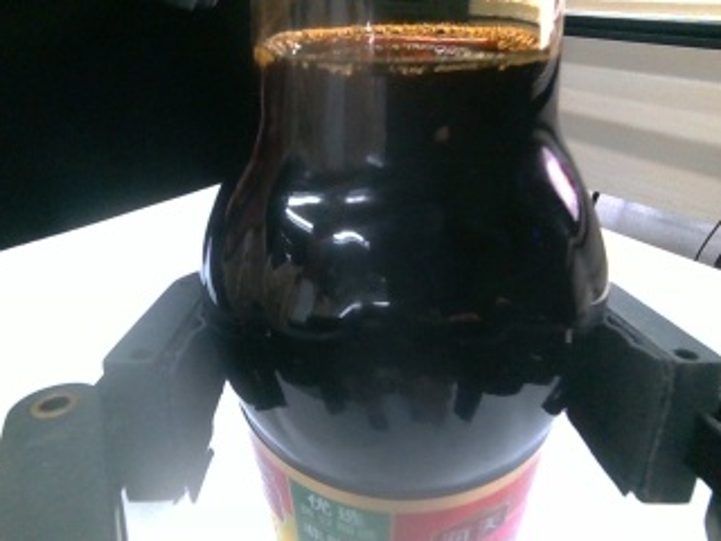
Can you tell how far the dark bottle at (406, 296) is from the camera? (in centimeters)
about 4.7 centimeters
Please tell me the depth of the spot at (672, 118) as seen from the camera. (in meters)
about 1.207 meters
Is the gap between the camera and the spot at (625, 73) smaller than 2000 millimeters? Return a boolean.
true
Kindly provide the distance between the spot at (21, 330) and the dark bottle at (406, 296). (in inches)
about 13.8 inches
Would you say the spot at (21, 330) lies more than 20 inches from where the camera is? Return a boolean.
false
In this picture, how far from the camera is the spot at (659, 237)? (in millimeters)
about 1405 millimeters
